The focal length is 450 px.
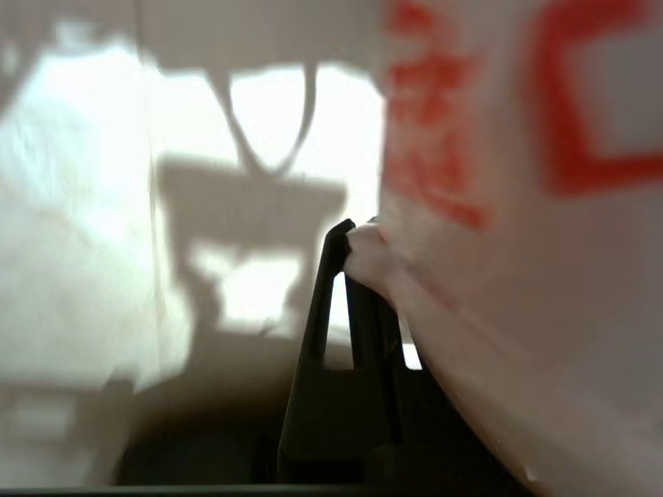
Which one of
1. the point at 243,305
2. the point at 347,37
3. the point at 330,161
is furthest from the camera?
the point at 243,305

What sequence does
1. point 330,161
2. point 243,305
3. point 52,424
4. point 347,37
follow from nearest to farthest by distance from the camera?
1. point 347,37
2. point 330,161
3. point 243,305
4. point 52,424

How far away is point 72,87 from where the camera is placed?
296 mm

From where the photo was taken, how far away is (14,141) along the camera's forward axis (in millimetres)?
316

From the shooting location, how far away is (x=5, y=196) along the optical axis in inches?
13.52

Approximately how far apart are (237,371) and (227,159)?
0.27m

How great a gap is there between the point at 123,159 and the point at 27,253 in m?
0.14

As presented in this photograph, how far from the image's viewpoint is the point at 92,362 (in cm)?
47.6

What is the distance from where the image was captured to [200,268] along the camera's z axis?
1.322 feet

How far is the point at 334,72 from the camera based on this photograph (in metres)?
0.30

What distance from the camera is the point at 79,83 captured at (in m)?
0.29

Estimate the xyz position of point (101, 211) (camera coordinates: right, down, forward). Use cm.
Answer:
(-18.7, -3.0, 35.8)

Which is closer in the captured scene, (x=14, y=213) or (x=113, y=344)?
(x=14, y=213)

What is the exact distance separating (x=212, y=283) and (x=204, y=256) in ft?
0.11

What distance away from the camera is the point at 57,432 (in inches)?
21.99

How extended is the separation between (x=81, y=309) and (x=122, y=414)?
0.610ft

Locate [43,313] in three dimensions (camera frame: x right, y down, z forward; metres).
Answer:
(-0.281, 0.063, 0.425)

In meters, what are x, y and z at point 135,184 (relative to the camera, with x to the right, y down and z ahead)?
(-0.154, -0.050, 0.345)

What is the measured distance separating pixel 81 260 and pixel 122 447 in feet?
1.10

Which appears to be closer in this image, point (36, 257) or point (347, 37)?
point (347, 37)

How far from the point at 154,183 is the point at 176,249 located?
67 millimetres

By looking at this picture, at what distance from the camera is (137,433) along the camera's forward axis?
57.1 cm

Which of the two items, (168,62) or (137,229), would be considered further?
(137,229)
